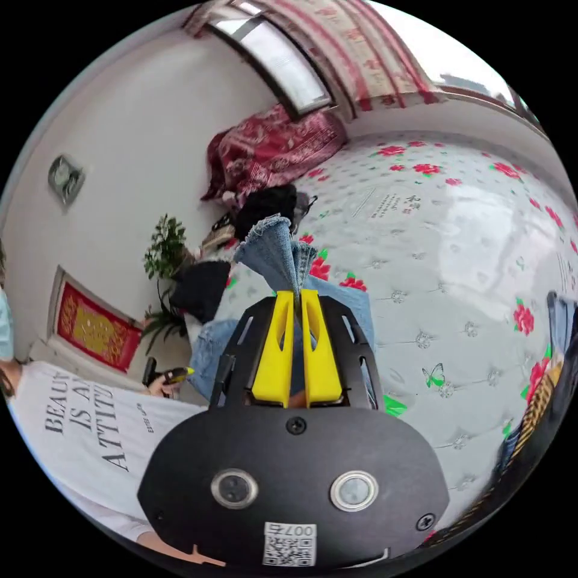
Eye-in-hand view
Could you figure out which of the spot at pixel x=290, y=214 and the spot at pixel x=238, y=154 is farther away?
Farther: the spot at pixel x=238, y=154
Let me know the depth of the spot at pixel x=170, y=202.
1121 mm.
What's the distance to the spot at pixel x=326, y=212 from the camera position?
About 728 mm.
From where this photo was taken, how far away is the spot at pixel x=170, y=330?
The spot at pixel x=170, y=330 sits about 1404 mm away.
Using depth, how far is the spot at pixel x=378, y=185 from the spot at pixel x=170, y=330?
Roughly 1978 mm in a straight line.
